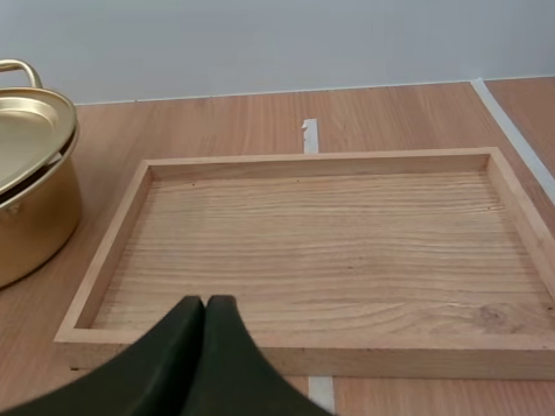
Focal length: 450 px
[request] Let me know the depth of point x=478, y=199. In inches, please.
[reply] It's roughly 11.9 inches from the lens.
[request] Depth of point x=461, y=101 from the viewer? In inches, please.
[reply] 16.4 inches.
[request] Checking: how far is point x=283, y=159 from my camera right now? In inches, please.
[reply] That's 12.9 inches.
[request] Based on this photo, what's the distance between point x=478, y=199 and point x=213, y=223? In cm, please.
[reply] It comes to 17.6 centimetres.
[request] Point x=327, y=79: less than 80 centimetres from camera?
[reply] Yes
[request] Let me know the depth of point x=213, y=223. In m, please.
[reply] It's 0.303 metres away.
